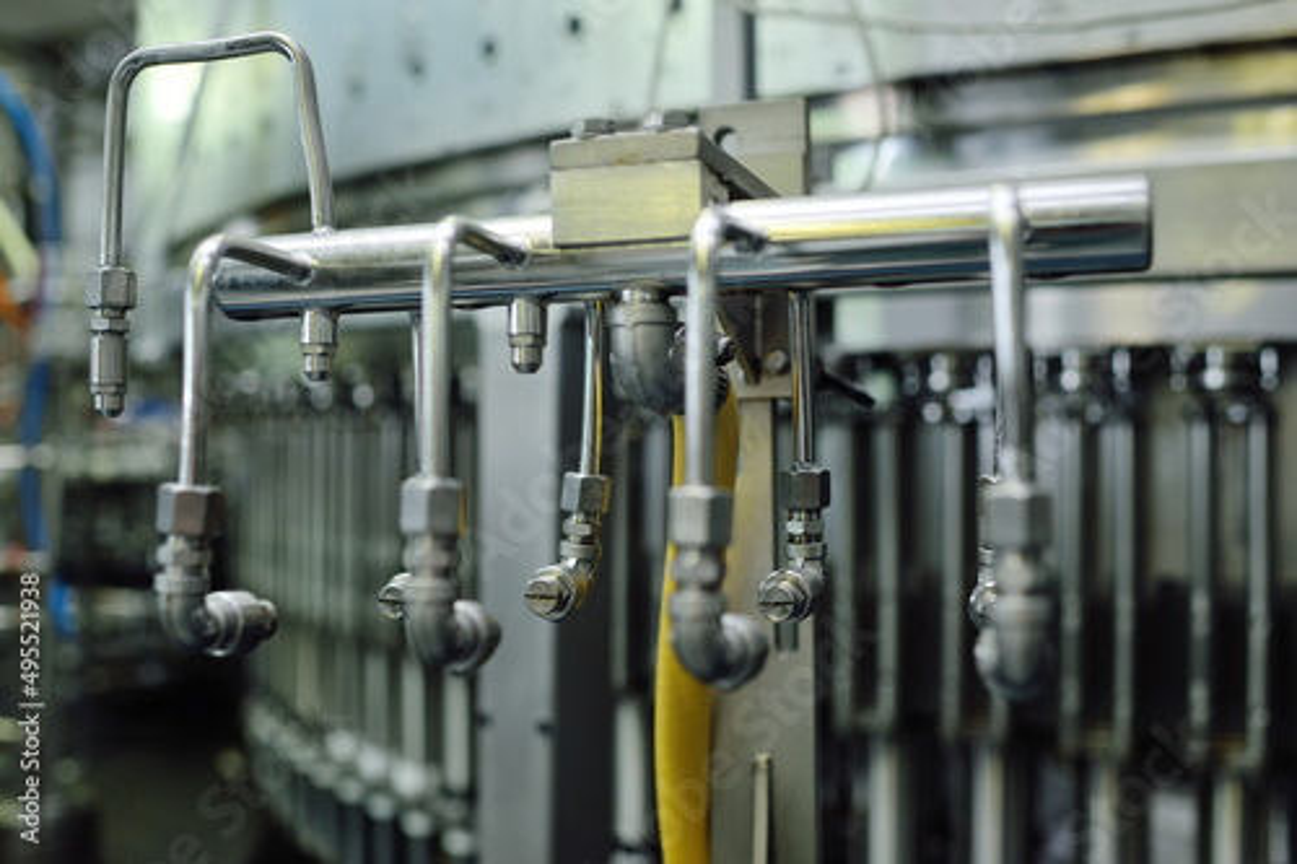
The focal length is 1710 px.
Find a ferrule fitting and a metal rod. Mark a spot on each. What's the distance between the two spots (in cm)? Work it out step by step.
Ferrule fitting: pixel (437, 579), depth: about 56.7 cm
Metal rod: pixel (787, 263), depth: about 62.3 cm
Gap in the image plane: about 16.4 cm
Depth gap = 62.3 - 56.7 = 5.6 cm
Distance = sqrt(gap in the image plane^2 + depth gap^2) = sqrt(16.4^2 + 5.6^2) = 17.3 cm
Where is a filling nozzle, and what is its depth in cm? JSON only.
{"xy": [1012, 494], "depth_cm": 53.4}
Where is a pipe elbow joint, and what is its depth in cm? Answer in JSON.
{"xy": [211, 616], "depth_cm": 60.9}
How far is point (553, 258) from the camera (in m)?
0.657
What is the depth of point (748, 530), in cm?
78.5
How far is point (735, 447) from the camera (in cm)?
77.5
